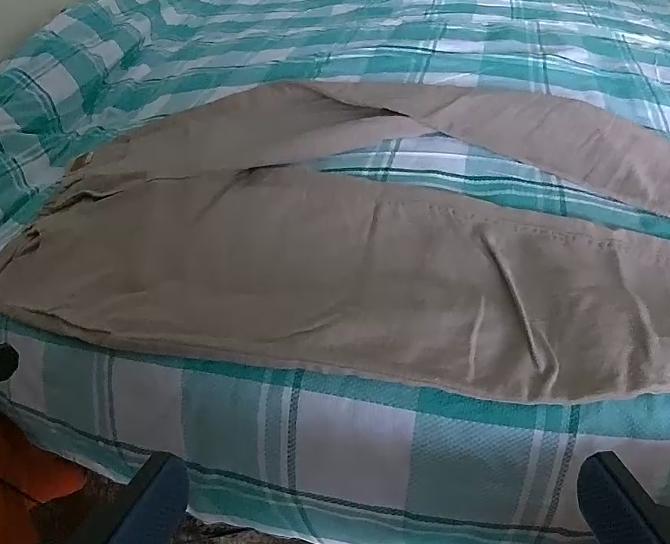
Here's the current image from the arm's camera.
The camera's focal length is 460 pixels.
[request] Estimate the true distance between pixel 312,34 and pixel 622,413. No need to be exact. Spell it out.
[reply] ninety centimetres
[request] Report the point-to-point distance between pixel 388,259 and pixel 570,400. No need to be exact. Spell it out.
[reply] nineteen centimetres
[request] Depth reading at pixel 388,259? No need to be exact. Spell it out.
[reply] thirty-eight centimetres
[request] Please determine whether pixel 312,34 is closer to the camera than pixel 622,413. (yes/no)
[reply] no
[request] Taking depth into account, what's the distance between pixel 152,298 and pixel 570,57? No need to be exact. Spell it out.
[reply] seventy centimetres
